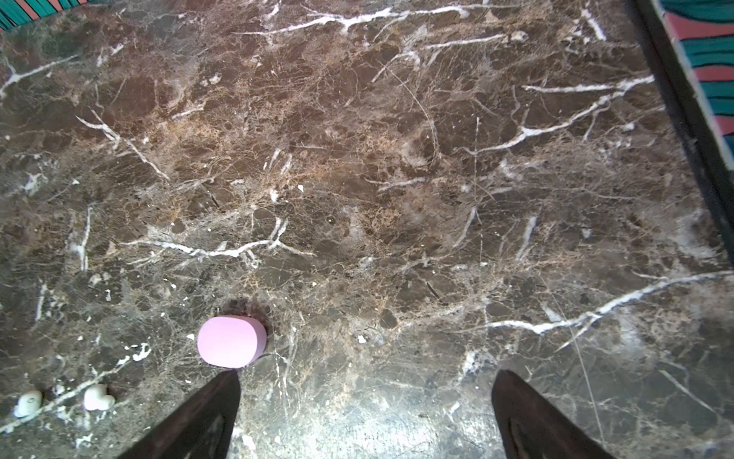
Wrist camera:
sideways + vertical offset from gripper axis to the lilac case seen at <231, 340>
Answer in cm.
11.7 centimetres to the left, then 9.5 centimetres down.
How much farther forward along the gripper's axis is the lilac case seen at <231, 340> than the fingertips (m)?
0.108 metres.
